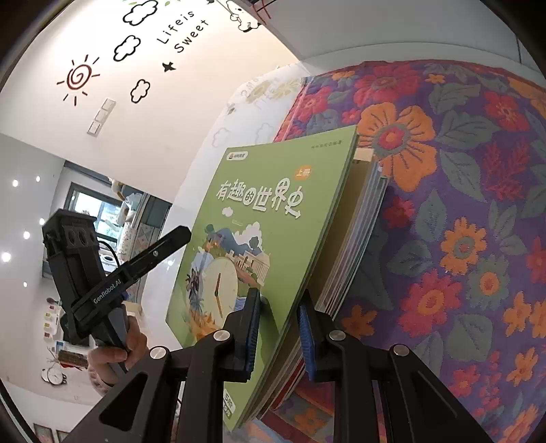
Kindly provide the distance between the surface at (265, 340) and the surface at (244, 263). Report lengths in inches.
It's about 2.1 in.
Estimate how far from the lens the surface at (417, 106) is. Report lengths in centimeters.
14.6 cm from the camera.
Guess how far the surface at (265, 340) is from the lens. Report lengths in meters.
About 0.108 m from the camera.
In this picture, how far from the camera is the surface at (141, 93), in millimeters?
Maybe 875 mm.
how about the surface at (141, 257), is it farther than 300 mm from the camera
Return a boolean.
False
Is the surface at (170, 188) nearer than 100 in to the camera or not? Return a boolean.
True
